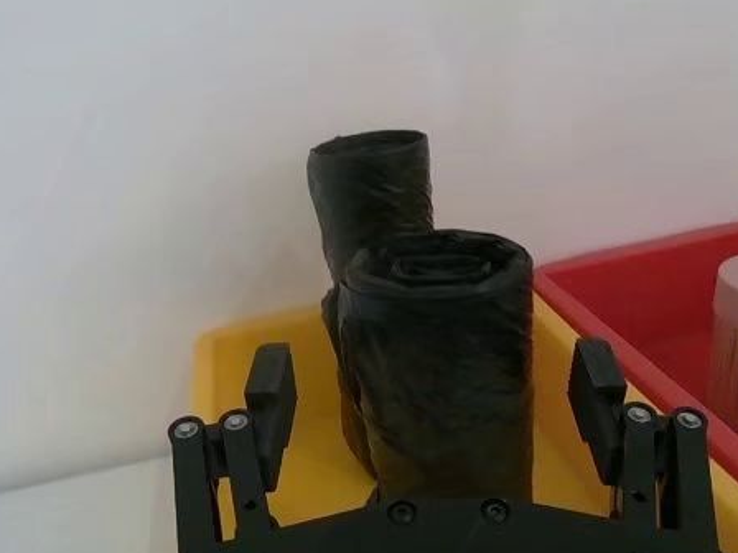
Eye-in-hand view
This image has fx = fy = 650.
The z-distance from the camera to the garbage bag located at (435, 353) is 0.141 m.
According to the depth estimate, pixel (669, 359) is 0.379 m from the camera.
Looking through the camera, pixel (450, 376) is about 0.143 m away.
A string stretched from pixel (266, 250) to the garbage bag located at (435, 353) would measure 0.227 m.
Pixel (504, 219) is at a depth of 0.382 m.
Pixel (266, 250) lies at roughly 0.354 m from the camera.
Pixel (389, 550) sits 0.109 m from the camera.
